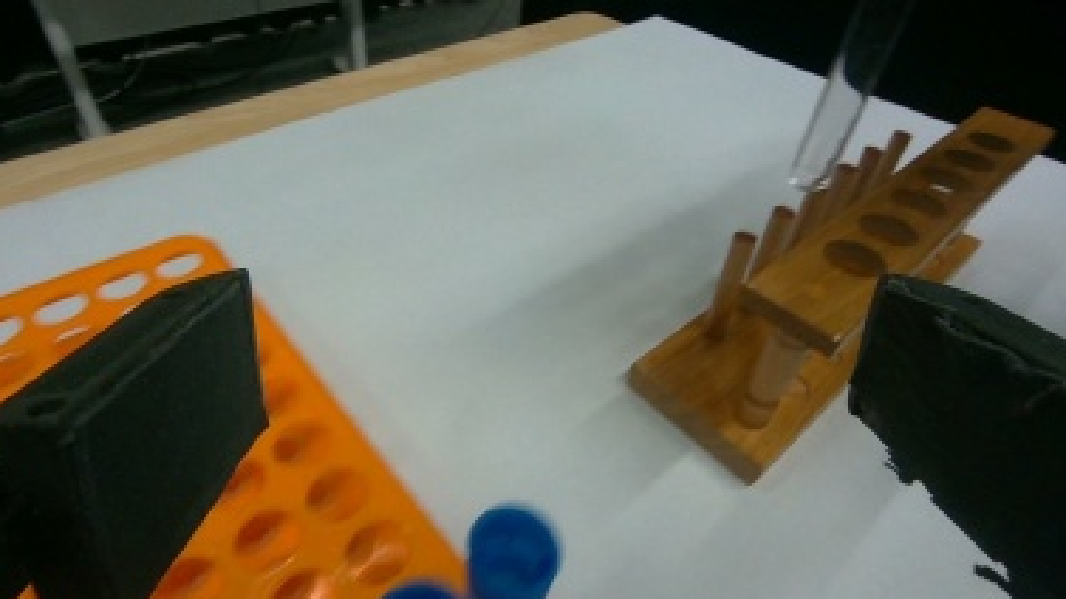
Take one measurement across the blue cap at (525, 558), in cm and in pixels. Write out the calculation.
Physical span ≈ 1.5 cm
Opposite edges: (470, 558), (558, 558)
Span in pixels = 558 − 470 = 88 px
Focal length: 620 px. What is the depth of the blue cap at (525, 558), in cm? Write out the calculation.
Distance from the camera = focal length × physical span / span in pixels = 620 × 1.5 / 88 = 10.6 cm
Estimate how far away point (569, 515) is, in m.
0.234
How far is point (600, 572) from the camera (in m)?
0.218
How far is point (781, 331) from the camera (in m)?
0.207
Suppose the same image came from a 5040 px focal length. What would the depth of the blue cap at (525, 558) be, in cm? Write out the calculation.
Distance from the camera = focal length × physical span / span in pixels = 5040 × 1.5 / 88 = 85.9 cm
